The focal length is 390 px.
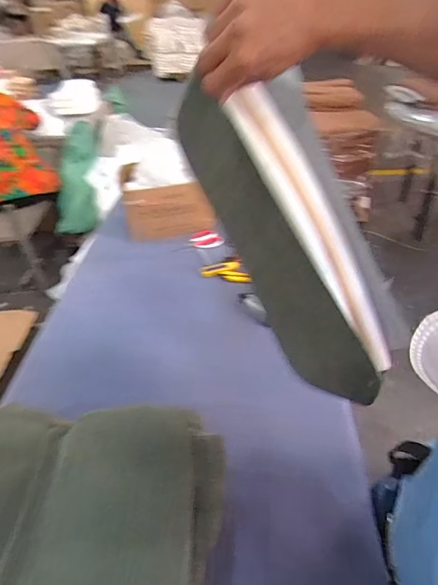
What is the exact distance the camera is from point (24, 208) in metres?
2.353

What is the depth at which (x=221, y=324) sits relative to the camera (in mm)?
1068

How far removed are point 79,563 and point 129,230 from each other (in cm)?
111.5

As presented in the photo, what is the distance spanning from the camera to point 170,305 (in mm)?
1142

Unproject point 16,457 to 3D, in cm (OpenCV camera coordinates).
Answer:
(-30.6, 24.9, 59.6)

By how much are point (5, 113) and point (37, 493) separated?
232.1 centimetres

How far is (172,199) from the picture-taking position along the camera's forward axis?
1.341m

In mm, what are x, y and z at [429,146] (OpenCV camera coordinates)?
(1178, -812, 2205)

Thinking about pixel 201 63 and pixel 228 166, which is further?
pixel 228 166

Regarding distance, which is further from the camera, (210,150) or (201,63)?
(210,150)

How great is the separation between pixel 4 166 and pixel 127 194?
137.8 cm

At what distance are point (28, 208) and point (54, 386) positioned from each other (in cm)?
180.3

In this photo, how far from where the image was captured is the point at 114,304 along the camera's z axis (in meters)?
1.149

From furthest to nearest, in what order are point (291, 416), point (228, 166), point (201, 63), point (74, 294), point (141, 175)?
point (141, 175)
point (74, 294)
point (291, 416)
point (228, 166)
point (201, 63)

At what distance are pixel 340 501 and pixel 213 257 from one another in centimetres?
80.5

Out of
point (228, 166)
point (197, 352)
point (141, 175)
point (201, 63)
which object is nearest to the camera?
point (201, 63)

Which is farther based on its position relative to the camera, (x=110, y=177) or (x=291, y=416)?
(x=110, y=177)

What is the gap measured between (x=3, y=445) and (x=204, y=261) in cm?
81.1

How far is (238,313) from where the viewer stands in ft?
3.529

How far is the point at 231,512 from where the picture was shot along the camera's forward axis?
0.655 metres

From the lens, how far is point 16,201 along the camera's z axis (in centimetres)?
233.6

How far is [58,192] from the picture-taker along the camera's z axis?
97.80 inches

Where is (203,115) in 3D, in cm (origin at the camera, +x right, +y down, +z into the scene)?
(-1.7, -19.8, 44.2)
